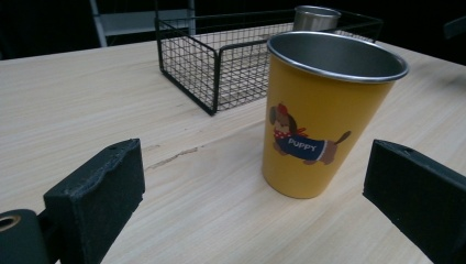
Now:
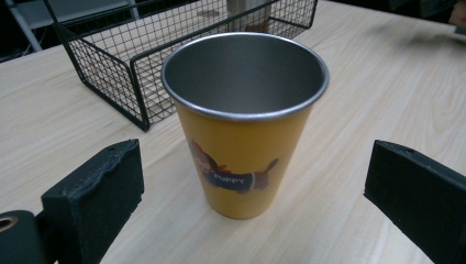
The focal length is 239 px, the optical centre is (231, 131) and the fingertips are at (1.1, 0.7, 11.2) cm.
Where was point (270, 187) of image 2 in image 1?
[333, 166]
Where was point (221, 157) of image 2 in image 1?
[303, 119]
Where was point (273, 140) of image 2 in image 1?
[351, 109]
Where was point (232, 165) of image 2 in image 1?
[311, 129]
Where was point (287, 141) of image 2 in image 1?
[362, 115]
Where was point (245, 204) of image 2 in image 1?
[303, 181]
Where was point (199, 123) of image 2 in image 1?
[292, 82]
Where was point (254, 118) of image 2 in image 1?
[341, 77]
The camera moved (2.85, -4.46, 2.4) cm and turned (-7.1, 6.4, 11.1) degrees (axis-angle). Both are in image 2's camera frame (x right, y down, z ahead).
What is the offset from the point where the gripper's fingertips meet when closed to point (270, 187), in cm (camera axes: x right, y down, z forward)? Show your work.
In image 1: (333, 166)
Lens distortion: small
With the camera's turn undone = (333, 166) rotated by (7.1, -6.4, -11.1) degrees = (304, 119)
Shift in y = 119 - 187 = -68 px
Pixels from centre = 119 - 131 = -12 px
Depth = (focal length × move down - pixels from centre × move ahead) / shift = (239 × (-4.46) - (-12) × 2.4) / (-68) = (-1065.94 - (-28.8)) / (-68) = -1037.14 / (-68) = 15.3 cm
Right of the camera = (x - centre x) × depth / focal length = (270 - 231) × 15.3 / 239 = 2.5 cm
Down from the camera = (y - centre y) × depth / focal length = (187 - 131) × 15.3 / 239 = 3.6 cm
Offset = (right, down, depth) - fingertips = (2.5, 3.6, 15.3) - (1.1, 0.7, 11.2) = (1.4, 2.9, 4.1) cm
Is that point where the fingertips would close? no
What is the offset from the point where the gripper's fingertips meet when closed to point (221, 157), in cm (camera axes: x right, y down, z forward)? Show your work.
In image 1: (303, 119)
Lens distortion: small
With the camera's turn undone = (303, 119) rotated by (7.1, -6.4, -11.1) degrees = (269, 79)
Shift in y = 79 - 157 = -78 px
Pixels from centre = 79 - 131 = -52 px
Depth = (focal length × move down - pixels from centre × move ahead) / shift = (239 × (-4.46) - (-52) × 2.4) / (-78) = (-1065.94 - (-124.8)) / (-78) = -941.14 / (-78) = 12.1 cm
Right of the camera = (x - centre x) × depth / focal length = (221 - 231) × 12.1 / 239 = -0.5 cm
Down from the camera = (y - centre y) × depth / focal length = (157 - 131) × 12.1 / 239 = 1.3 cm
Offset = (right, down, depth) - fingertips = (-0.5, 1.3, 12.1) - (1.1, 0.7, 11.2) = (-1.6, 0.6, 0.9) cm
Is that point where the fingertips would close? maybe
